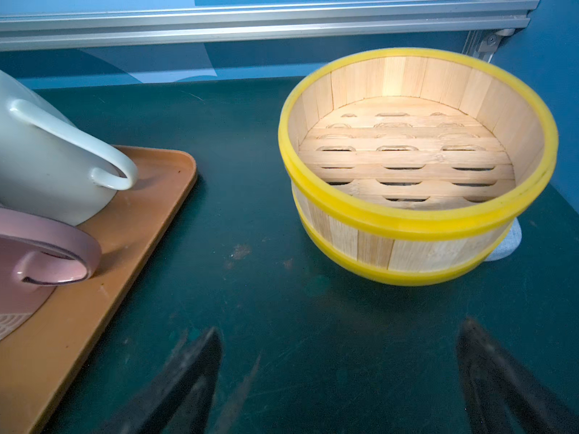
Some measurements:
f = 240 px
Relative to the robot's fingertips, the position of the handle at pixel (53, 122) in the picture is higher.
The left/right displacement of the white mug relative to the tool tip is 20 cm to the left.
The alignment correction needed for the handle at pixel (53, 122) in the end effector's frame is 18 cm to the left and 6 cm up.
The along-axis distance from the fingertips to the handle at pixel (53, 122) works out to 10 cm.
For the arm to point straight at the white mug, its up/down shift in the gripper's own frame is 3 cm up.
